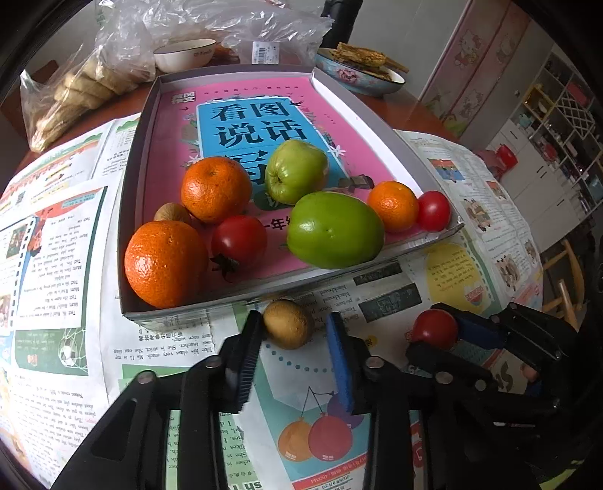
range to the spot at pixel (433, 340) = 10.8 centimeters.
closer to viewer the spot at pixel (192, 232) vs the spot at pixel (310, 272) = The spot at pixel (192, 232).
pixel of the tray = (140, 189)
the small brown fruit at pixel (288, 323) camera depth = 11.0 centimeters.
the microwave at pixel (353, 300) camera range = Not in this picture.
